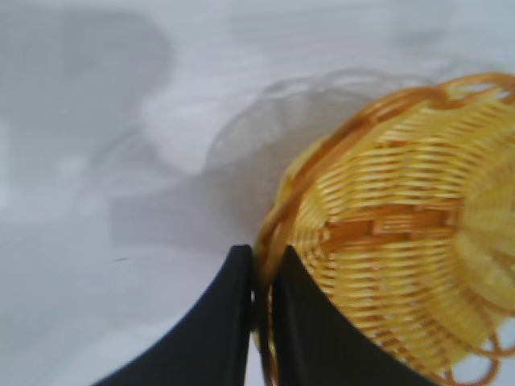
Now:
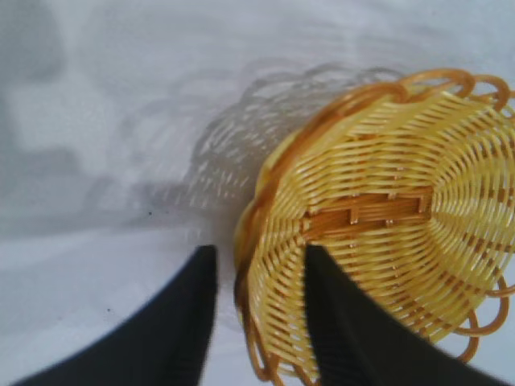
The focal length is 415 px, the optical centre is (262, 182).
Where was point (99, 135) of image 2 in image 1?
hidden
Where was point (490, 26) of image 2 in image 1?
out of view
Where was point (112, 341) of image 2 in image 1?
on the gripper
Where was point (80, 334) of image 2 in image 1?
out of view
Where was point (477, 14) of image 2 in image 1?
out of view
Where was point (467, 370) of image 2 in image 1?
on the gripper
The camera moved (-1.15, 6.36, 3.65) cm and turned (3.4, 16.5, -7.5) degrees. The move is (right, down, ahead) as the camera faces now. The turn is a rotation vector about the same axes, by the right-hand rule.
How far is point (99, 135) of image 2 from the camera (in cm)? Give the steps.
In image 1: hidden, so can't triangulate
Depth ≈ 14.2 cm
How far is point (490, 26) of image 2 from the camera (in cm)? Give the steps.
In image 1: out of view, so can't triangulate
Depth ≈ 24.1 cm
